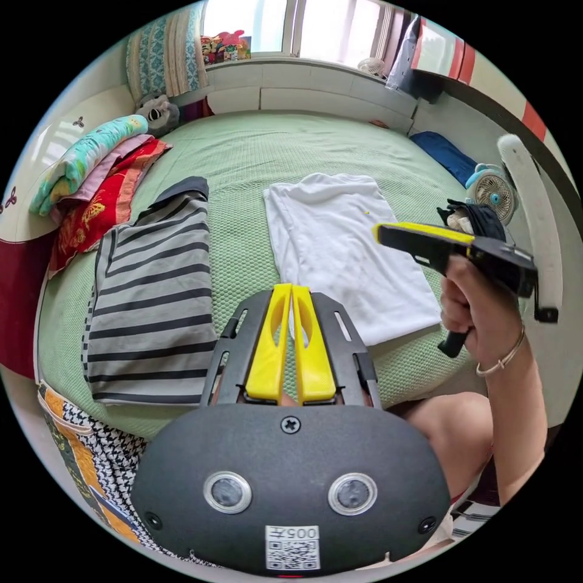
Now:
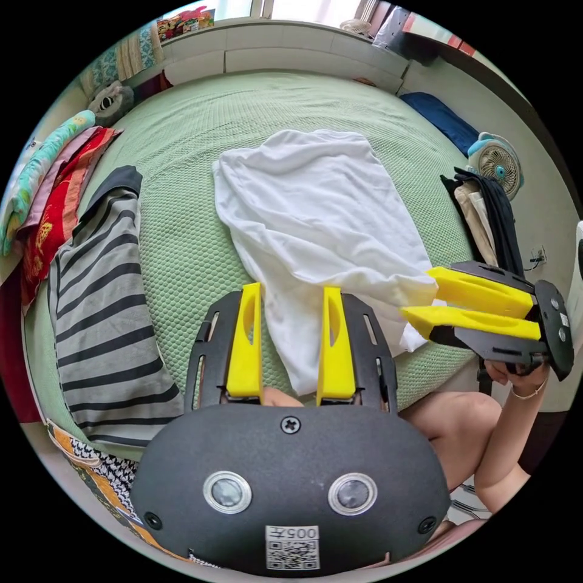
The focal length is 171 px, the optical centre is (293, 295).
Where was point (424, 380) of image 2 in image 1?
[424, 366]
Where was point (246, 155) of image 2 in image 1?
[289, 189]
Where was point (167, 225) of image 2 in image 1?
[229, 227]
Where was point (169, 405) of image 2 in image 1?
[210, 355]
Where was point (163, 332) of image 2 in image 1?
[217, 299]
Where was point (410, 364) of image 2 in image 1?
[410, 348]
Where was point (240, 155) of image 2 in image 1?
[285, 188]
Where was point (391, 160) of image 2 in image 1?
[395, 197]
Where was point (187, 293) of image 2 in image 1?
[243, 274]
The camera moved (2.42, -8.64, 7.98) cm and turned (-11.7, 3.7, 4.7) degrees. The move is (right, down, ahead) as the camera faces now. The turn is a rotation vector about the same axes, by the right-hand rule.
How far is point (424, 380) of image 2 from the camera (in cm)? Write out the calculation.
In image 1: (424, 366)
Lens distortion: too large to triangulate
Depth: about 22.7 cm
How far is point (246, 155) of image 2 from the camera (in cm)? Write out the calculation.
In image 1: (289, 189)
Lens distortion: too large to triangulate
Depth: about 22.4 cm
